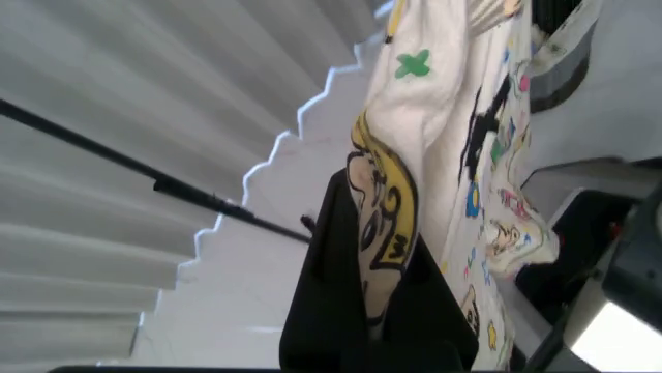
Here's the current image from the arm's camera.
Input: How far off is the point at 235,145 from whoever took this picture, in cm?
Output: The point at 235,145 sits about 147.7 cm away.
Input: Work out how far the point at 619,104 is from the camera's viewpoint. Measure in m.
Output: The camera is 0.967 m from the point at 619,104.
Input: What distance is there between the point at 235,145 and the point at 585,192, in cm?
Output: 124.6 cm
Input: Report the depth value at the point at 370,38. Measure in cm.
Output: The point at 370,38 sits about 154.6 cm away.
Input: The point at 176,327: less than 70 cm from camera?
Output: No.
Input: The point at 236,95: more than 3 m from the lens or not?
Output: No.
